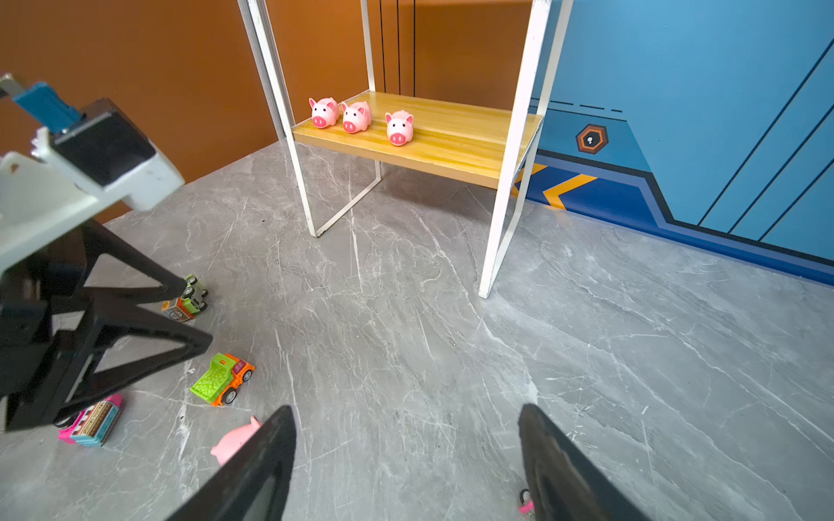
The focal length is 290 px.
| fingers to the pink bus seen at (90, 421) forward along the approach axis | 11 centimeters |
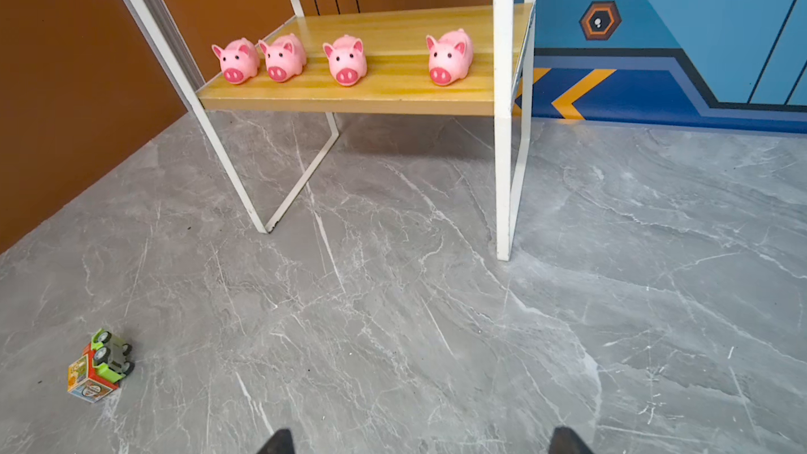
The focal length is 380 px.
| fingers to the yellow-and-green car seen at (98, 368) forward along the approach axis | 19 centimeters |
